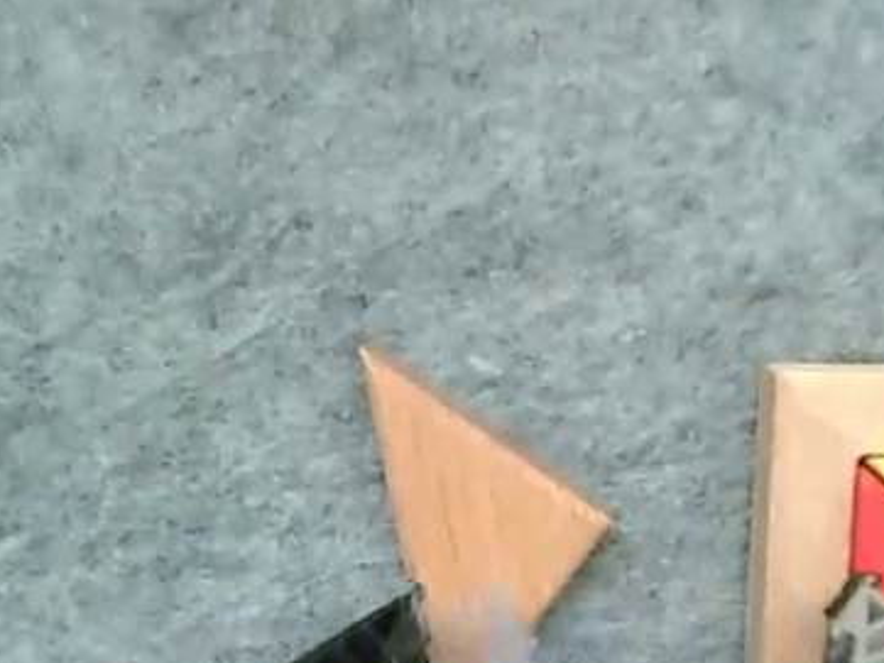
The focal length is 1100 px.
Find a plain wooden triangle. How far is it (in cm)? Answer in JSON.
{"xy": [486, 519], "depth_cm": 13.4}
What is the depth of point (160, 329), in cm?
13.3
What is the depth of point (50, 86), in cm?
12.8
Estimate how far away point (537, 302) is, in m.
0.131
